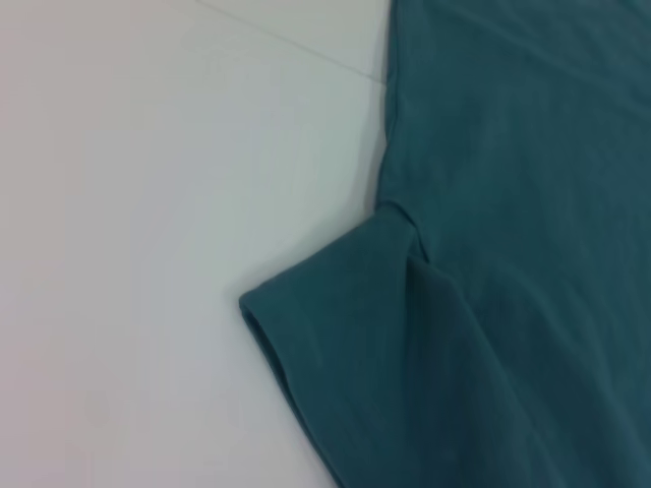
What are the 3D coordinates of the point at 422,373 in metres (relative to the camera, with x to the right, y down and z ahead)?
(0.038, 0.046, 0.226)

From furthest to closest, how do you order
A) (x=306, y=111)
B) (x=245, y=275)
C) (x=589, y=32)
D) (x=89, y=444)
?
(x=589, y=32), (x=306, y=111), (x=245, y=275), (x=89, y=444)

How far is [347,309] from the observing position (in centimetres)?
22.7

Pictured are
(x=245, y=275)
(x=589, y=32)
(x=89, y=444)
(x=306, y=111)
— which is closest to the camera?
(x=89, y=444)

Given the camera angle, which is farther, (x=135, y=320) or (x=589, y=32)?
(x=589, y=32)

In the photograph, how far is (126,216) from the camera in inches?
8.24

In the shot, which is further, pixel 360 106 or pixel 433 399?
pixel 360 106

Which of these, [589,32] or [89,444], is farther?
[589,32]

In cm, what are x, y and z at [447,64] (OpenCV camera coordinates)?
(7.0, -10.0, 34.0)

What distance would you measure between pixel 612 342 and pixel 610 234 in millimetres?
68

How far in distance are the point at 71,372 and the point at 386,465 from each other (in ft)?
0.334

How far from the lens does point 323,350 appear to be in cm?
21.4

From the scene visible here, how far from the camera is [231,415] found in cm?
18.9

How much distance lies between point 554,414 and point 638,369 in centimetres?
6.3

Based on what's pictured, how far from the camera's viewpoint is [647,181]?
370 millimetres

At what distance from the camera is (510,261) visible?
0.277 meters

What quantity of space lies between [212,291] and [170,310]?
0.053 ft

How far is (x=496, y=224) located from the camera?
28.7 centimetres

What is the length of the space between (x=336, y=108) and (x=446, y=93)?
0.073m

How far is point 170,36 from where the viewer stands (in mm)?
262

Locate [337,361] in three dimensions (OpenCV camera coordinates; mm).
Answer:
(6, 40, 214)

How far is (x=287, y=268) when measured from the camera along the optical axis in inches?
8.91

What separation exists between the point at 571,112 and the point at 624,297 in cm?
12.6
